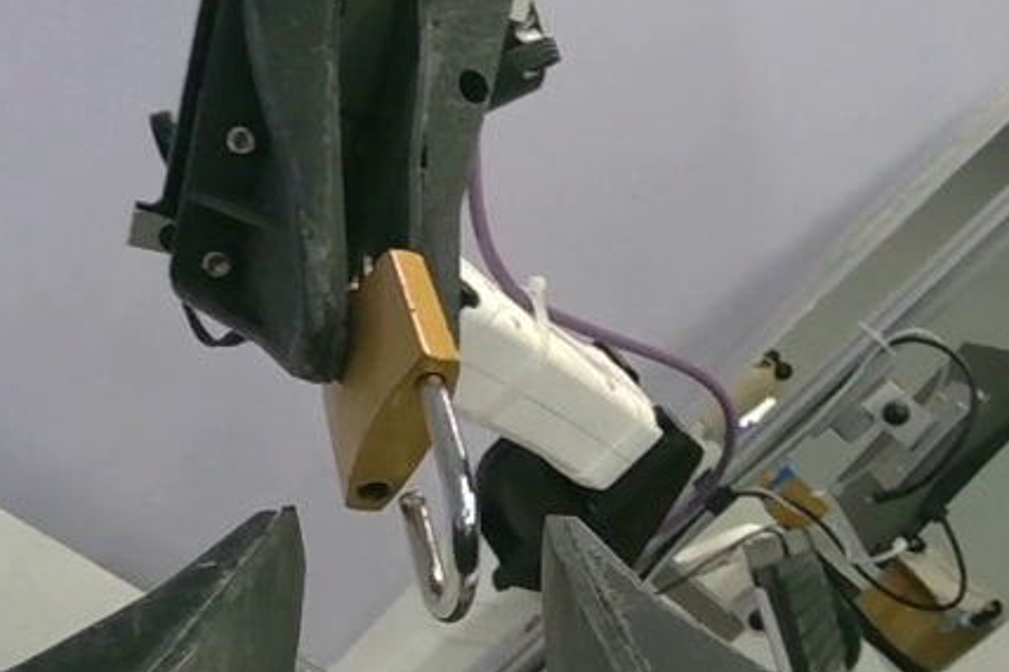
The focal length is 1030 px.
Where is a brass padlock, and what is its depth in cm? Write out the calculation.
Position in the image: (404, 345)
Opposite edges: (351, 505), (427, 269)
Apparent size = √((427 - 351)² + (505 - 269)²) = 248 px
Physical size ≈ 4.3 cm
Distance = focal length · physical size / apparent size = 1030 · 4.3 / 248 = 17.9 cm
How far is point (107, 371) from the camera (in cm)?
86.2
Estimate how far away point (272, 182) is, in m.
0.230
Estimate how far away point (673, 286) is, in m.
0.974
